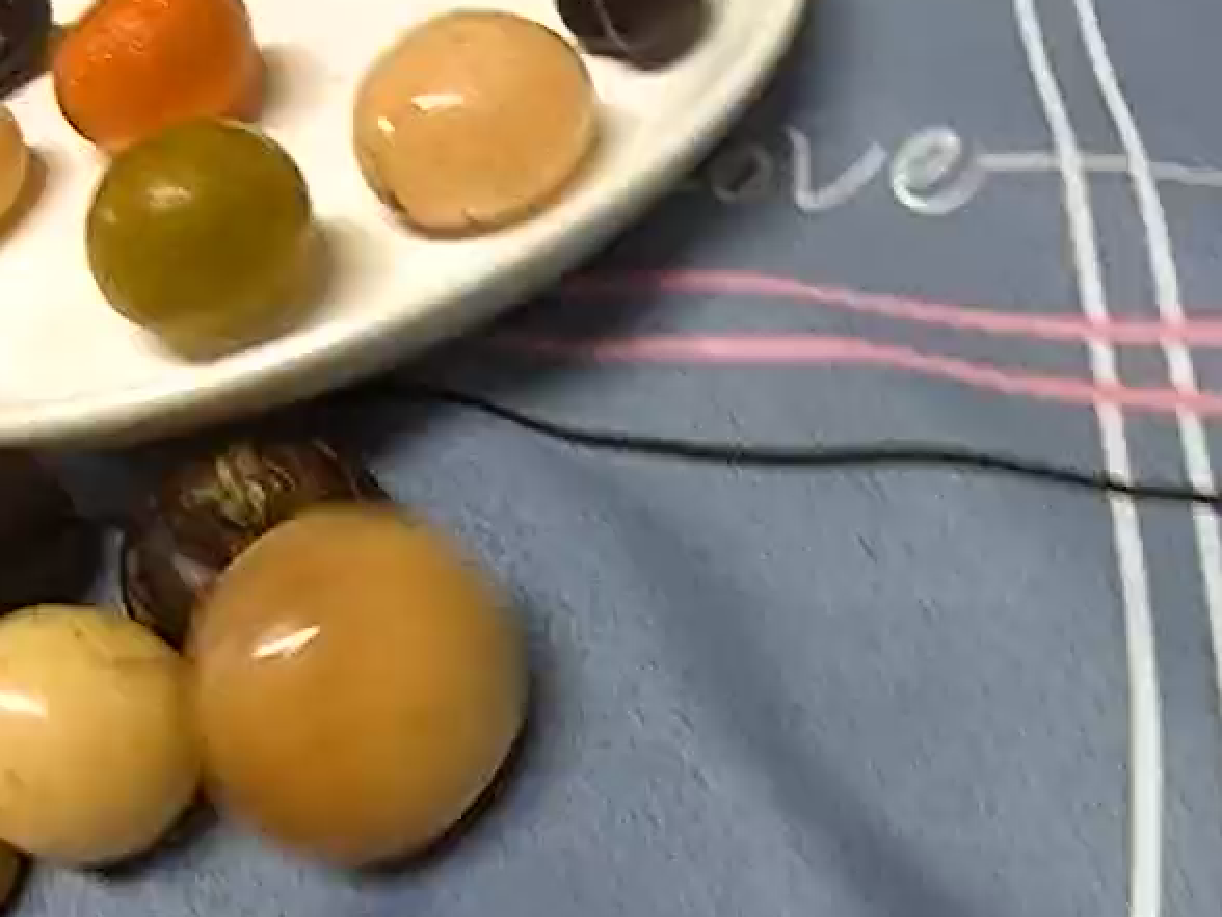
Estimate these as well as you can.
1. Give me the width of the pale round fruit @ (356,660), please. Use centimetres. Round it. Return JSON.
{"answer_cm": 4}
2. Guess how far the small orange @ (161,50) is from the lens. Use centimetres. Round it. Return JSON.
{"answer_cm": 23}
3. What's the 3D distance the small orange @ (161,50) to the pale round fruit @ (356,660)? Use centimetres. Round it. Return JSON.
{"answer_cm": 15}
